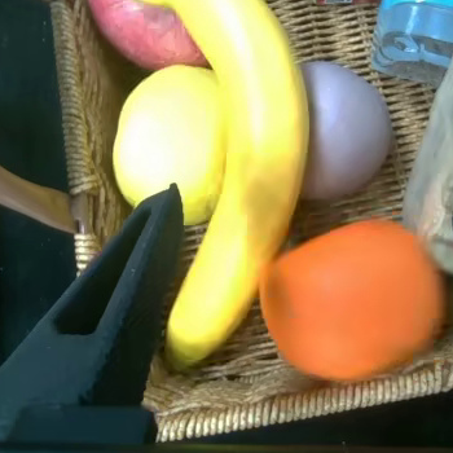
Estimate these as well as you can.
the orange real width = 7 centimetres
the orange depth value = 16 centimetres
